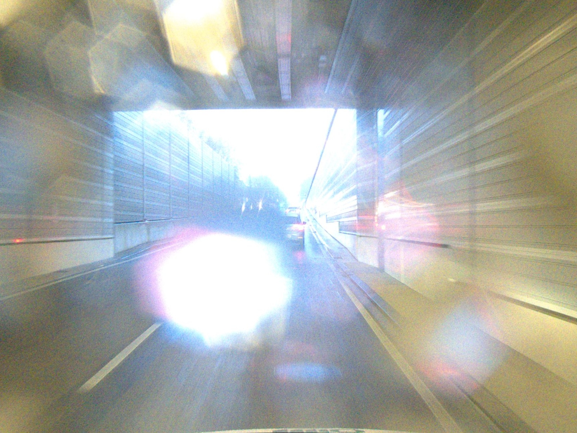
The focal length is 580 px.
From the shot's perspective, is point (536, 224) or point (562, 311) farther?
point (536, 224)

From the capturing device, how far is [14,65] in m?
12.4

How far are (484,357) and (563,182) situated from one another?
201cm

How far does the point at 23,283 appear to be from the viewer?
12.1m

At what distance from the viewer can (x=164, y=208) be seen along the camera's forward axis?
91.4ft

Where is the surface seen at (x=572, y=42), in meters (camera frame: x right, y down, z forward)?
(2.61, -1.52, 5.33)

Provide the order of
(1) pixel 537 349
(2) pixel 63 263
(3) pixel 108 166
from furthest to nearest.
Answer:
(3) pixel 108 166 > (2) pixel 63 263 > (1) pixel 537 349

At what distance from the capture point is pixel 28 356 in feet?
20.0

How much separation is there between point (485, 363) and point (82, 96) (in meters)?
13.8

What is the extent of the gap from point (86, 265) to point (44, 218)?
255 centimetres

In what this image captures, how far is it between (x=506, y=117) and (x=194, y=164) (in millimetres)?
30320

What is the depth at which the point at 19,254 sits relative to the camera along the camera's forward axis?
12630 millimetres

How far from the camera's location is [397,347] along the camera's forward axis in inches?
272

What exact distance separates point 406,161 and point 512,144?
5859 millimetres

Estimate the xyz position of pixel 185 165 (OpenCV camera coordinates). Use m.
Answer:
(-5.87, -2.76, 33.29)

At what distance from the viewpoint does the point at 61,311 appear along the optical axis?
352 inches

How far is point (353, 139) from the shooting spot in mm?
20680

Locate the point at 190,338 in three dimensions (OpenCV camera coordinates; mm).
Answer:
(-1219, 1450, 7276)

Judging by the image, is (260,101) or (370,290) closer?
(370,290)

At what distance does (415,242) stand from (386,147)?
395 centimetres

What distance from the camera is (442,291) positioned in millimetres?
9844

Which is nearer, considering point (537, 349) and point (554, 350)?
point (554, 350)

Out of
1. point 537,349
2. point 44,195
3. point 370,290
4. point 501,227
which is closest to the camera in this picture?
point 537,349
